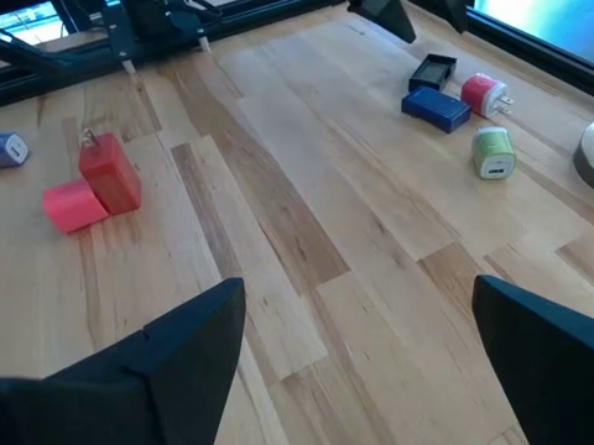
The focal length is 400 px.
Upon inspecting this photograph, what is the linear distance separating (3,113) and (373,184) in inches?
19.14

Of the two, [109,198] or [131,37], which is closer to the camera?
[109,198]

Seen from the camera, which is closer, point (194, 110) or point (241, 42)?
point (194, 110)

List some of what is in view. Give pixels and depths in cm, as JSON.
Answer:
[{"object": "pale green plug", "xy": [494, 151], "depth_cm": 31.6}]

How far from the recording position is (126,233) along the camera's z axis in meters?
0.358

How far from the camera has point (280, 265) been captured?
0.309 m

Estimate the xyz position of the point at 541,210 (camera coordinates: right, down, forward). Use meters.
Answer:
(0.195, -0.009, 0.303)

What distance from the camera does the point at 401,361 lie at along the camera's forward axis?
0.245 metres

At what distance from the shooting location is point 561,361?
7.0 cm

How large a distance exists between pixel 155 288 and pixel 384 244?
0.178m

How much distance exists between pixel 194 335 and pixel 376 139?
0.347m

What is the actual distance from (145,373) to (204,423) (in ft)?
0.088

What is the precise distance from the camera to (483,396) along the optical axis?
223 mm

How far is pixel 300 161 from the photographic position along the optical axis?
38.6 centimetres

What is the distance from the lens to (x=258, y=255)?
0.318m

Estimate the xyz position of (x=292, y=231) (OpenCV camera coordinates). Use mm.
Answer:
(-3, 7, 329)

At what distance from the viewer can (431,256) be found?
292mm

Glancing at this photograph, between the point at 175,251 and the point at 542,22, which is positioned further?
the point at 542,22
